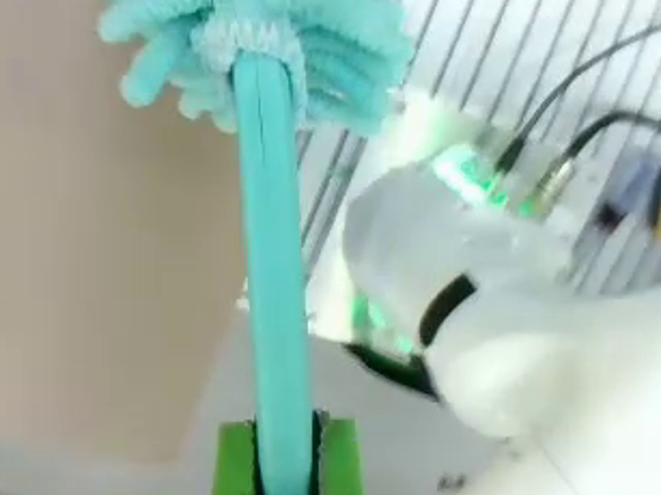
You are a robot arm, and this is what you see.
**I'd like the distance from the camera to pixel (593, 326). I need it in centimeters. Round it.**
41

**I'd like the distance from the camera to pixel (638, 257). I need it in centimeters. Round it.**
77

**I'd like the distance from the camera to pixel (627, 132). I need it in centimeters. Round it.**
70

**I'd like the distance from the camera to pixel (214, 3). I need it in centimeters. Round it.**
13

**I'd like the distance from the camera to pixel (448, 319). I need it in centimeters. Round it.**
50

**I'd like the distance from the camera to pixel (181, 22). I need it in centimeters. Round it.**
14

